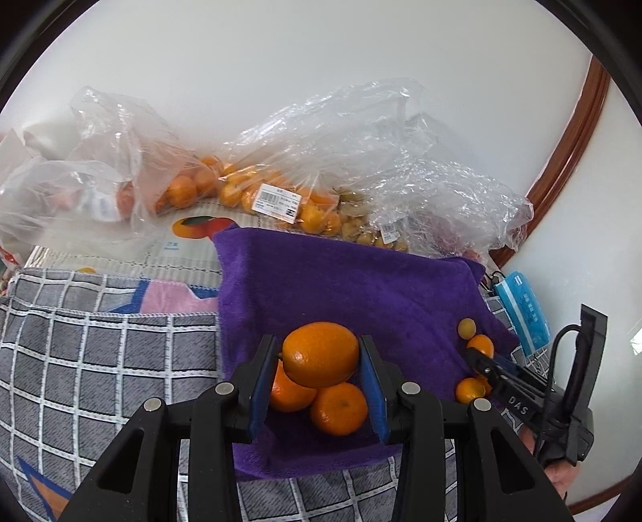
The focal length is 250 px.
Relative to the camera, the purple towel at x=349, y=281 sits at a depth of 10.8 inches.
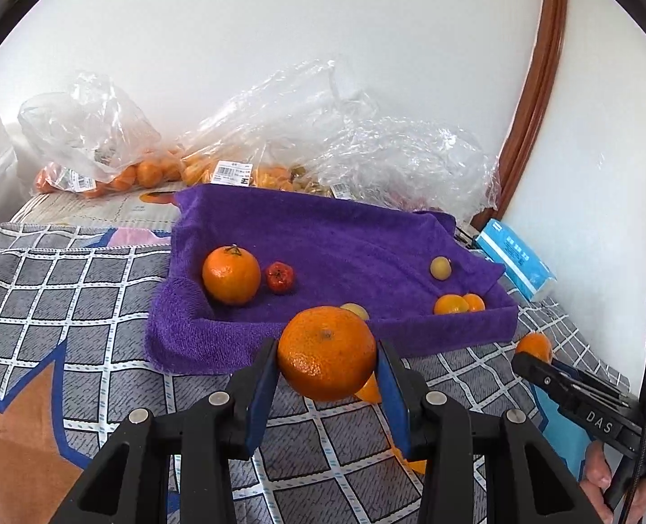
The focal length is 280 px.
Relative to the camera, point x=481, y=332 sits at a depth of 9.1 inches.
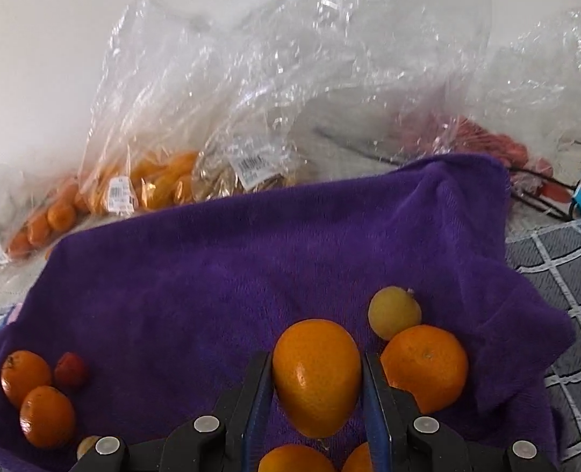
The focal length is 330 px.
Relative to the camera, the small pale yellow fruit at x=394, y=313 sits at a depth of 5.8 inches.
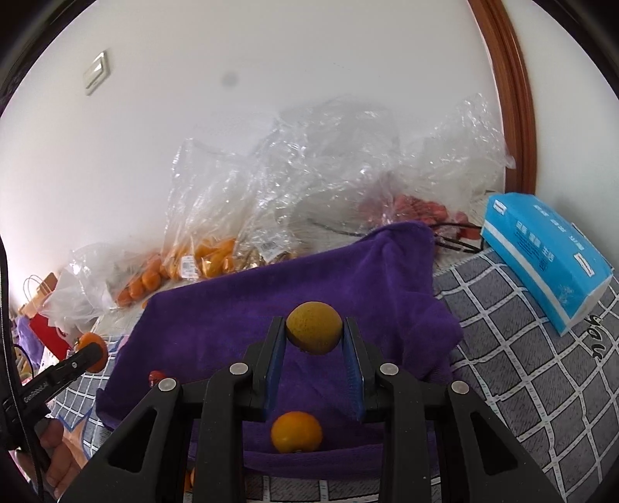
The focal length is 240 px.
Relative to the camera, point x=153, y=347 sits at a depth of 9.6 inches.
